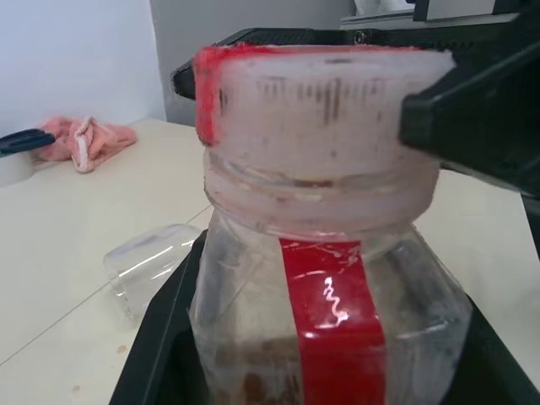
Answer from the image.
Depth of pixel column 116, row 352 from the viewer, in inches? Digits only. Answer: 10.3
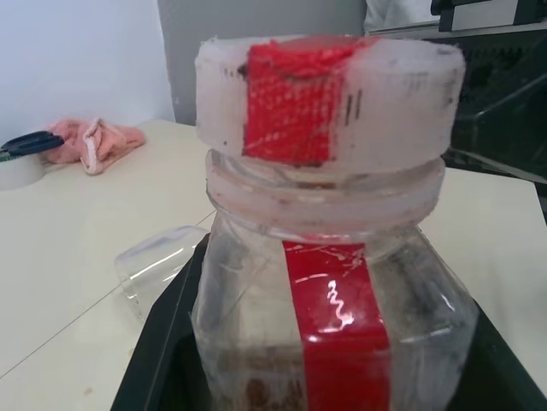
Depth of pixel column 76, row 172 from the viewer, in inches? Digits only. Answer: 22.4
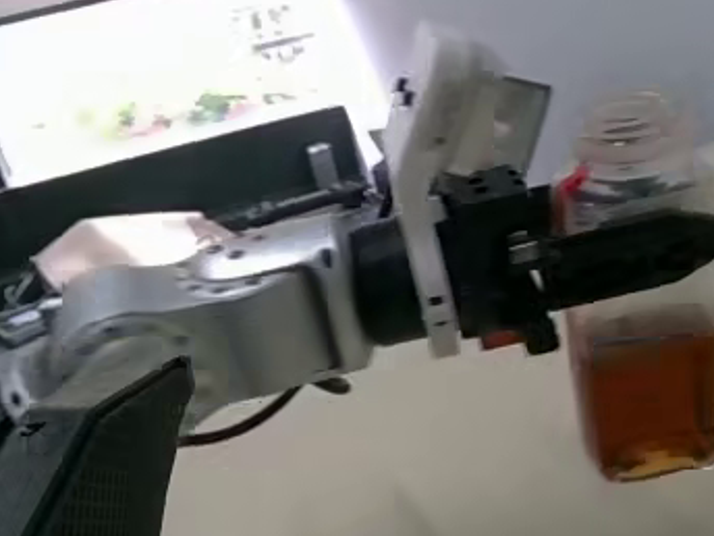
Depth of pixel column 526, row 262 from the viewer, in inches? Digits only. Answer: 10.8
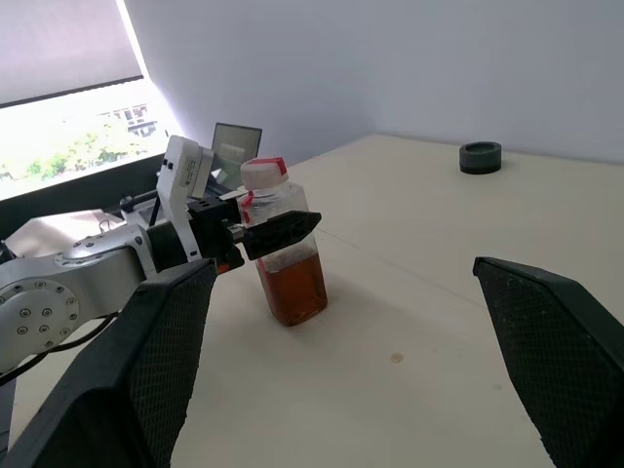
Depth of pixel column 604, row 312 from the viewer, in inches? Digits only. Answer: 2.6
